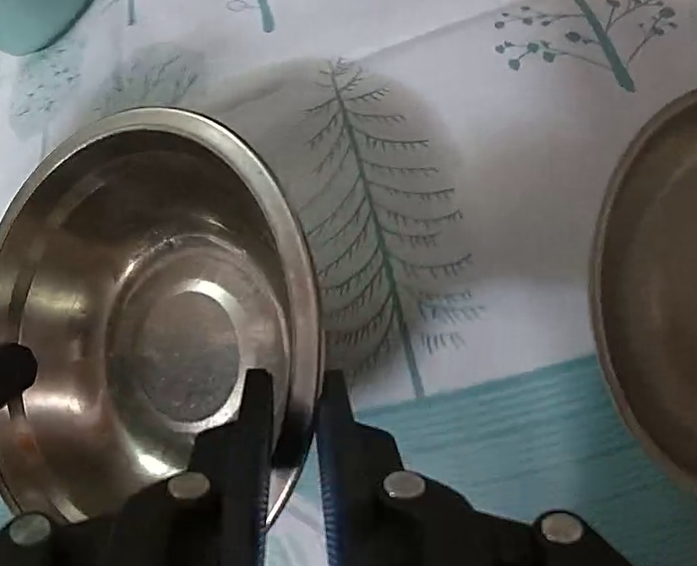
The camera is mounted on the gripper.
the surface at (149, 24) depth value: 26.2 cm.
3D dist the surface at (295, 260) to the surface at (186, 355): 8.4 cm.
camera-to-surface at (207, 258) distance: 18.3 cm.
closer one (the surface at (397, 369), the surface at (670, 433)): The surface at (670, 433).
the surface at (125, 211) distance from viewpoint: 17.8 cm.
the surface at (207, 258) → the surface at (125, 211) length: 3.6 cm.
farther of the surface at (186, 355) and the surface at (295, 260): The surface at (186, 355).
